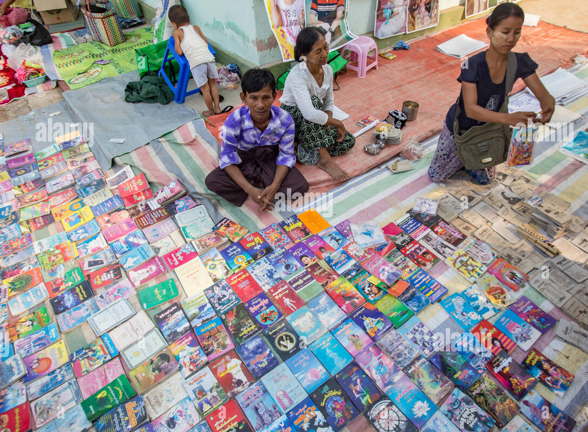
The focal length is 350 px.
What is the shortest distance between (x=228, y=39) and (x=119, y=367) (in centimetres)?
393

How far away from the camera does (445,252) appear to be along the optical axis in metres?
2.52

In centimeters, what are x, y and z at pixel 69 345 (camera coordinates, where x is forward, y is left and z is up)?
(214, 135, -79)

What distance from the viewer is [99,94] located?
14.6 feet

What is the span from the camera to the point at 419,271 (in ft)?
7.88

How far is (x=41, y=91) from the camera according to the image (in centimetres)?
472

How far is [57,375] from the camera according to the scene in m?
1.99

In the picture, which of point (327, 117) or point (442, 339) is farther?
point (327, 117)

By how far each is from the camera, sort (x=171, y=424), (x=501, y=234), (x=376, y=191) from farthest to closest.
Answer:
(x=376, y=191)
(x=501, y=234)
(x=171, y=424)

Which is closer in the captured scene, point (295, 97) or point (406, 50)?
point (295, 97)

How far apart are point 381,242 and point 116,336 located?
1873 mm

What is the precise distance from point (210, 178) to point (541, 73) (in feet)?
14.2

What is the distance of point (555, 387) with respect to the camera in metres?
1.82

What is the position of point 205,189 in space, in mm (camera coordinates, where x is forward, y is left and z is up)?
(3084, 761, 225)

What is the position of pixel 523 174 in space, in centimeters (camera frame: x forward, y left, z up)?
(312, -207, 37)

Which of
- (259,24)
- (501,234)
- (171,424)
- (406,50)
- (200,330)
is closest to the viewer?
(171,424)

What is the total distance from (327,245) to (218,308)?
35.4 inches

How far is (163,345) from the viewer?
82.8 inches

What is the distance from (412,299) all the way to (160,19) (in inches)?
190

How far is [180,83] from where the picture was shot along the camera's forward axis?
4.15m

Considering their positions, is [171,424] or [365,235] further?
[365,235]

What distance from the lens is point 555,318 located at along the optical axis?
2.12 metres

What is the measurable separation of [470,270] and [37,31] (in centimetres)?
690
